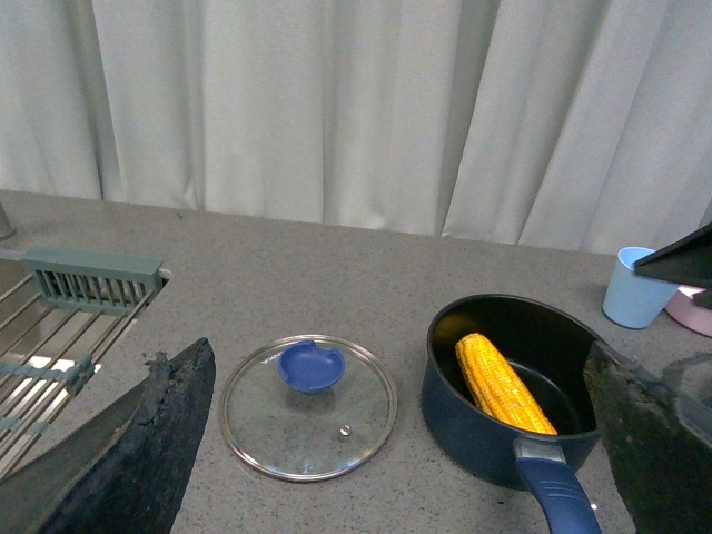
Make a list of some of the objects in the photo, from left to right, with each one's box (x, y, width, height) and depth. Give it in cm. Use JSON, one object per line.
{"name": "white curtain", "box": [0, 0, 712, 253], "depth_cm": 59.5}
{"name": "grey dish rack", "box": [0, 247, 165, 231], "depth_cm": 61.7}
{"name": "glass pot lid", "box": [220, 335, 177, 147], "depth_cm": 40.0}
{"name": "dark blue pot", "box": [422, 295, 178, 195], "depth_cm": 45.1}
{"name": "yellow corn cob", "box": [456, 334, 101, 101], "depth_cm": 38.7}
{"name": "light blue cup", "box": [603, 247, 76, 82], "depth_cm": 54.0}
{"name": "pink bowl", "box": [665, 286, 47, 51], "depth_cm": 56.5}

